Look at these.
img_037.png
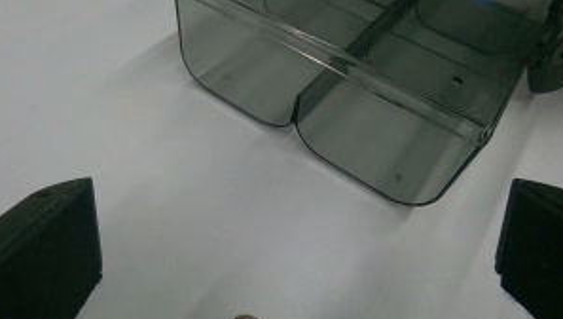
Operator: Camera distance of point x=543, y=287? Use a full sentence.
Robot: Judging by eye, point x=543, y=287 is 7.7 cm from the camera.
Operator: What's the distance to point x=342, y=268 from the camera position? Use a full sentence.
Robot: The range from the camera to point x=342, y=268 is 14.5 cm.
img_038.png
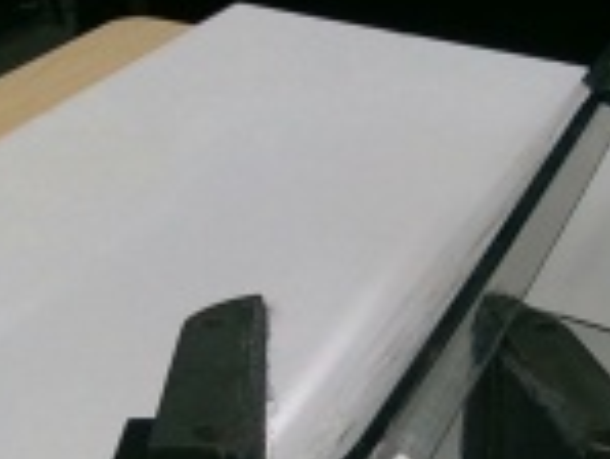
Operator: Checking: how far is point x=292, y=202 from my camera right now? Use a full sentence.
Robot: The camera is separated from point x=292, y=202 by 42.1 cm.
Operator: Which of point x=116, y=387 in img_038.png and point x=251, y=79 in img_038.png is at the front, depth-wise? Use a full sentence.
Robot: Between point x=251, y=79 in img_038.png and point x=116, y=387 in img_038.png, the nearer to the camera turns out to be point x=116, y=387 in img_038.png.
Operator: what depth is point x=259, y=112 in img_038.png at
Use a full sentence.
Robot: The estimated depth of point x=259, y=112 in img_038.png from the camera is 50.1 cm.
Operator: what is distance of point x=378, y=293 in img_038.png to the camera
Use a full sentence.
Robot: Point x=378, y=293 in img_038.png has a depth from the camera of 36.1 cm.
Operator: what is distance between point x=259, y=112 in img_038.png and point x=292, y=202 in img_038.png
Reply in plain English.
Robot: Straight-line distance, point x=259, y=112 in img_038.png to point x=292, y=202 in img_038.png: 9.7 cm.
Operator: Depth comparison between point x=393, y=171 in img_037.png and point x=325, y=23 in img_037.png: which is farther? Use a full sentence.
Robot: Of point x=393, y=171 in img_037.png and point x=325, y=23 in img_037.png, the one sitting further away is point x=325, y=23 in img_037.png.
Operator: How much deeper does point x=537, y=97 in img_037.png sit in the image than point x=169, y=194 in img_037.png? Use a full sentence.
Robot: The depth gap between point x=169, y=194 in img_037.png and the farther point x=537, y=97 in img_037.png is 6.2 cm.
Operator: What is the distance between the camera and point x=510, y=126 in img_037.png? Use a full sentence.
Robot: The depth of point x=510, y=126 in img_037.png is 20.0 cm.
